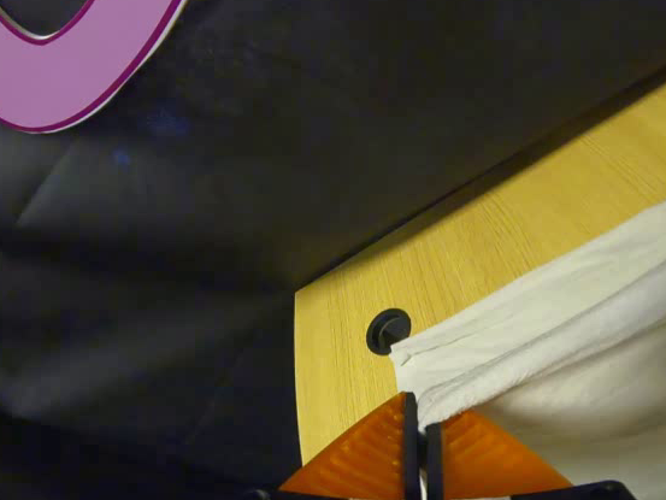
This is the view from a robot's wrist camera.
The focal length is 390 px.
**From this vantage point, how far off is the point at column 429, row 141?**
312 mm

**Which one is more in the foreground, the point at column 142, row 313 or the point at column 553, row 186?**
the point at column 553, row 186

**Looking at this photo, is the point at column 371, row 139 or the point at column 312, row 469 farther from where the picture was taken?**
the point at column 371, row 139

